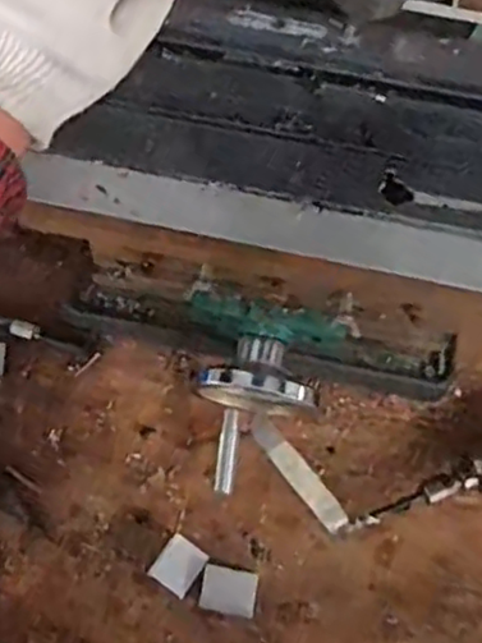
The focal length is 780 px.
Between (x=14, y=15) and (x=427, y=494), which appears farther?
(x=427, y=494)

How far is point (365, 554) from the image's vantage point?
1.969 ft

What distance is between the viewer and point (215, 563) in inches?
23.11

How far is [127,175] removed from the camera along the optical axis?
1.498 feet

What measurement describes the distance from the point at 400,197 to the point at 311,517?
0.258 metres

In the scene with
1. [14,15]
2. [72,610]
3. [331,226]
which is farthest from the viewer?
[72,610]

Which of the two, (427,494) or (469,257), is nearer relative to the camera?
(469,257)

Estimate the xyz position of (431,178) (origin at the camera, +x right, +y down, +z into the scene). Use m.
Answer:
(0.111, -0.085, 0.468)

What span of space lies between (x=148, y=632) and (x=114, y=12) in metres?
0.419

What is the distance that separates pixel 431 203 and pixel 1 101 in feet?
0.831

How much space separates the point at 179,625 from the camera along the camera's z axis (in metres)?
0.570

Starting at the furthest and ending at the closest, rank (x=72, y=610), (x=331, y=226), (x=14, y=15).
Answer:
(x=72, y=610)
(x=331, y=226)
(x=14, y=15)

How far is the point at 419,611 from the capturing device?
593 millimetres

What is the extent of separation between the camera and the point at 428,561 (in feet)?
1.986

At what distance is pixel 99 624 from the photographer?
566 mm

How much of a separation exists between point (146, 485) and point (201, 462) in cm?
4.5

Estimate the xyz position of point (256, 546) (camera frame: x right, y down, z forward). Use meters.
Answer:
(0.010, 0.167, 0.596)

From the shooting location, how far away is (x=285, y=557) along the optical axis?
1.945 feet

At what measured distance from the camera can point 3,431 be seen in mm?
589

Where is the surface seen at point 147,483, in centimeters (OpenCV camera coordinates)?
(-7.2, 12.2, 59.4)

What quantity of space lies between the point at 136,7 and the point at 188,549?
0.375 metres

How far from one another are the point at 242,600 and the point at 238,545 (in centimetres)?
3.9

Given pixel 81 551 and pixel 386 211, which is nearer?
pixel 386 211
